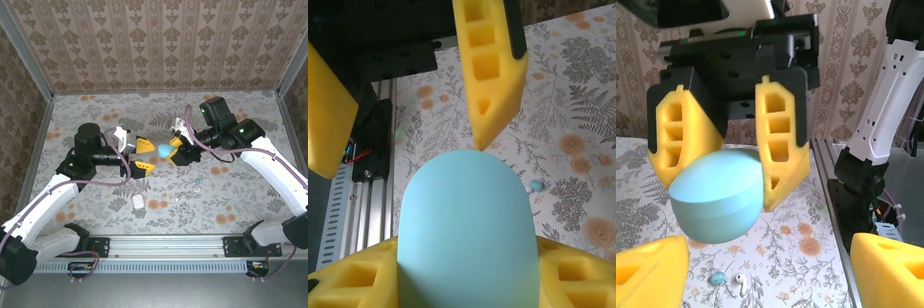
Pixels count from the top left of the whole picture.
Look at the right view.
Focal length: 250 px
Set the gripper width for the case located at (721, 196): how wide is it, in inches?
1.5in, roughly.
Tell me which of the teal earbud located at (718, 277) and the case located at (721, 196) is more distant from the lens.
The teal earbud is more distant.
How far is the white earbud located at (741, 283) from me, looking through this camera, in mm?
About 390mm.
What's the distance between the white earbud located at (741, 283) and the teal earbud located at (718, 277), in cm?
Looks like 3.8cm.
